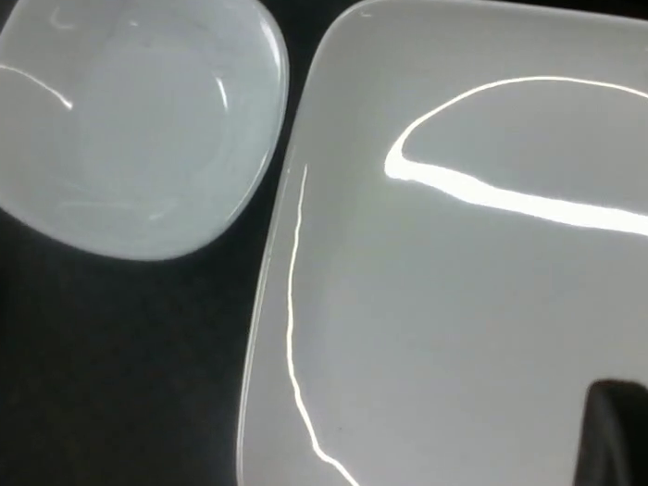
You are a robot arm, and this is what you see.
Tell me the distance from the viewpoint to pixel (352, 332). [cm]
Approximately 35.6 cm.
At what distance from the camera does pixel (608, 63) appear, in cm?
35.8 cm, roughly.
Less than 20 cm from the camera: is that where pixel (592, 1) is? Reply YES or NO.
NO
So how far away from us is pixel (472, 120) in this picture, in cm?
About 36.3 cm from the camera.
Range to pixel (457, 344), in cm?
Depth: 35.1 cm.
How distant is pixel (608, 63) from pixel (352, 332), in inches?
It comes to 6.3 in.
